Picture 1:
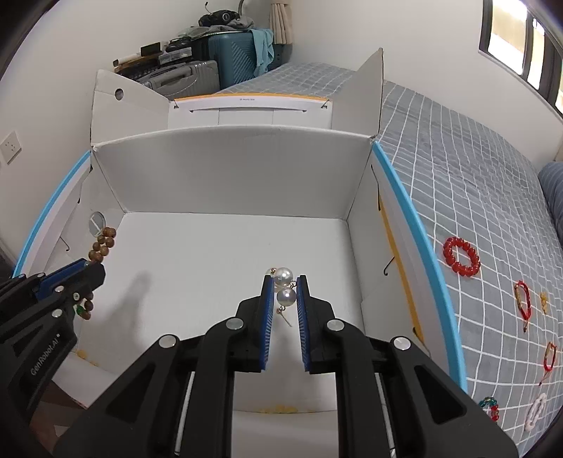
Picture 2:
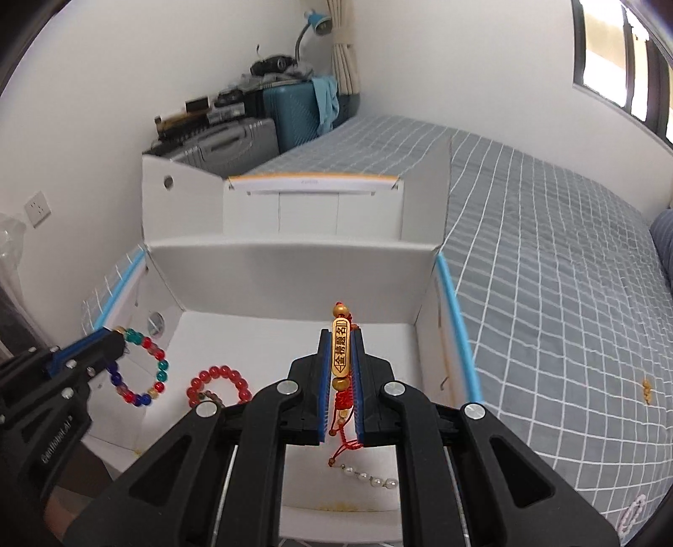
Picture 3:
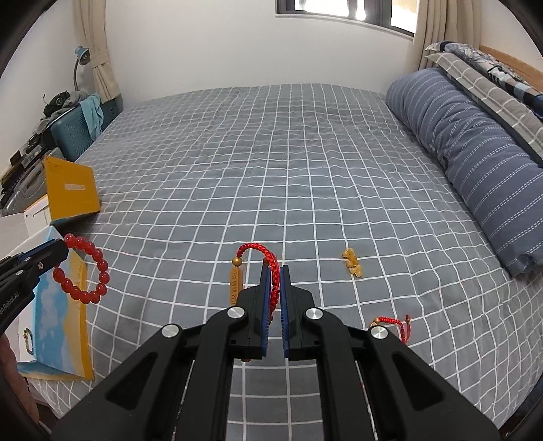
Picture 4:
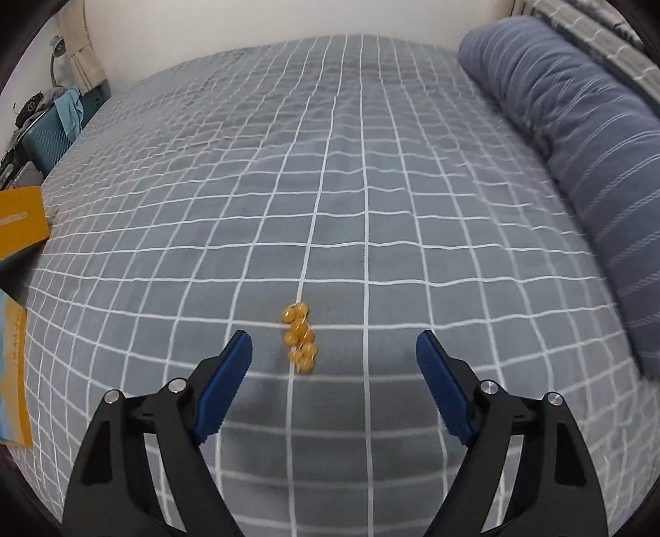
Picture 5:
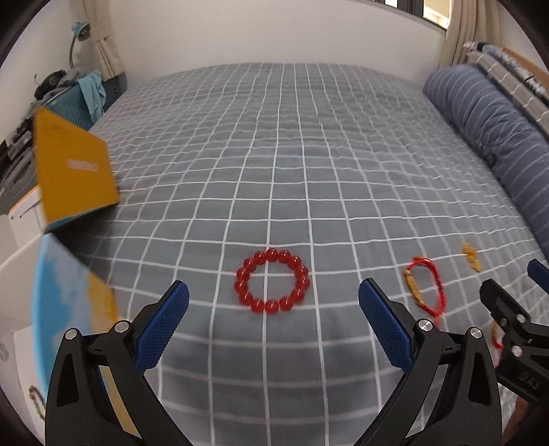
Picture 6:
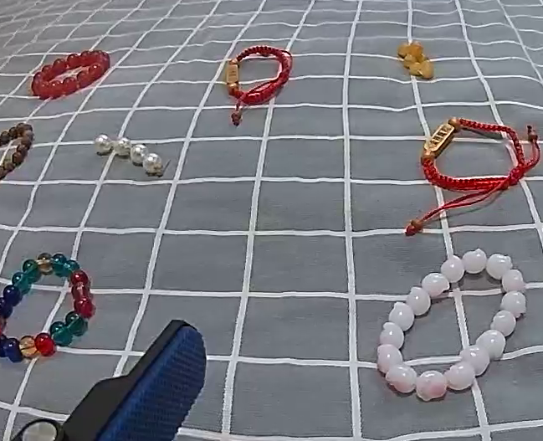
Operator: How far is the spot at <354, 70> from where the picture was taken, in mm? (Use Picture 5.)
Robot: Approximately 666 mm.
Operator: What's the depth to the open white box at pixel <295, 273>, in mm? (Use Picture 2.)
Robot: The camera is 263 mm from the open white box at pixel <295, 273>.
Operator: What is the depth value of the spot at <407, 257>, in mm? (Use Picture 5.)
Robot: It's 214 mm away.
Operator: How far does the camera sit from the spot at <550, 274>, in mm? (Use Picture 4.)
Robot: About 186 mm from the camera.
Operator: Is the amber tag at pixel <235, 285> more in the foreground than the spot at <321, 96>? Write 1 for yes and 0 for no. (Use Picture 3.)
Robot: 1
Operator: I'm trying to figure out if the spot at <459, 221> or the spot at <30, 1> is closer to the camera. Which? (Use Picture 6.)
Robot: Should be the spot at <459, 221>.
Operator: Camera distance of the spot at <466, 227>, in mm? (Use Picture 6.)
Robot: The spot at <466, 227> sits about 245 mm away.
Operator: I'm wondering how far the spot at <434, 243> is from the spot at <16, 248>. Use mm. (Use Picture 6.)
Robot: Straight line: 232 mm.
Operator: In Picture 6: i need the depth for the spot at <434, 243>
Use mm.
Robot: Roughly 242 mm from the viewpoint.
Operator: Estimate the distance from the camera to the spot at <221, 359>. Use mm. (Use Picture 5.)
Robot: That's 155 mm.
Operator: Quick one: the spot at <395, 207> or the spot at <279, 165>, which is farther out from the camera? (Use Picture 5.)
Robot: The farther one is the spot at <279, 165>.
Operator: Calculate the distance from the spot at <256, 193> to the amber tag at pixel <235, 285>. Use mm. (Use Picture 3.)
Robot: Around 281 mm, point to point.
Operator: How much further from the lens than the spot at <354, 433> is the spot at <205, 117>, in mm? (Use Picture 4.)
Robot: It's 257 mm deeper.
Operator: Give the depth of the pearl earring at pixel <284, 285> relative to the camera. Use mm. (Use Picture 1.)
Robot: Close to 125 mm.
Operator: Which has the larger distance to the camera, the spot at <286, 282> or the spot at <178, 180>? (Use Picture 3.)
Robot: The spot at <178, 180> is further away.
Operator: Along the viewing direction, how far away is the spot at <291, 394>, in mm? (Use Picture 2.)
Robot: About 72 mm.
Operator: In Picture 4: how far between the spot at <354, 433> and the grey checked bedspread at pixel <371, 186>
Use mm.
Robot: Approximately 227 mm.
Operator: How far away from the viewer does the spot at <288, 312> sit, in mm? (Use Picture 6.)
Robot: About 226 mm from the camera.
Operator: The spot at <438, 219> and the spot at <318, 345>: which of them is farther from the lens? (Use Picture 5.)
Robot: The spot at <438, 219> is the more distant one.
